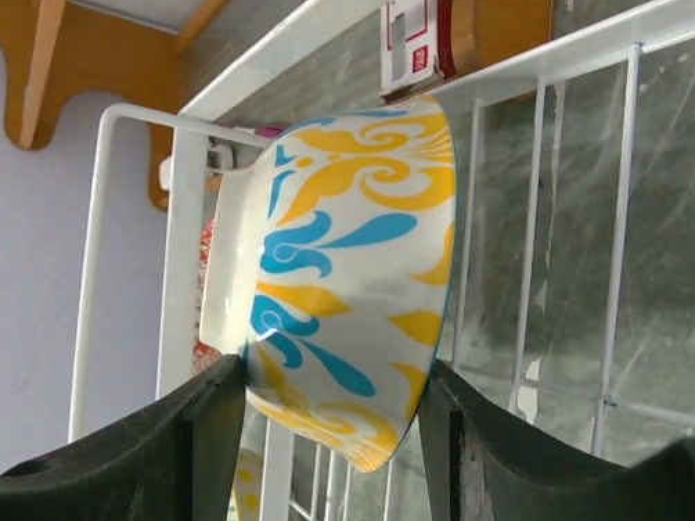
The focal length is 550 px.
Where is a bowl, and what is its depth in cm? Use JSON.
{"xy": [330, 272], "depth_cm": 12.4}
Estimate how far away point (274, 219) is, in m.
0.132
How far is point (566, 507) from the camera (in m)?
0.053
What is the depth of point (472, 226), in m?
0.234
